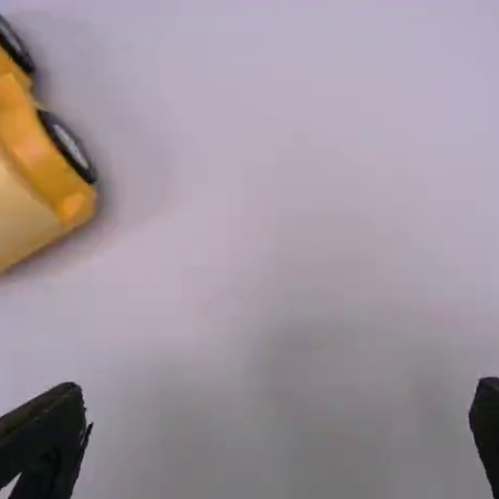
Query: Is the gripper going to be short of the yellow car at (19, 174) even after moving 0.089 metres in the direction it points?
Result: No
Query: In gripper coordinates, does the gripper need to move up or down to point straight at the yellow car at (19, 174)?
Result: Up
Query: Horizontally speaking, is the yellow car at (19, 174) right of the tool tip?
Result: No
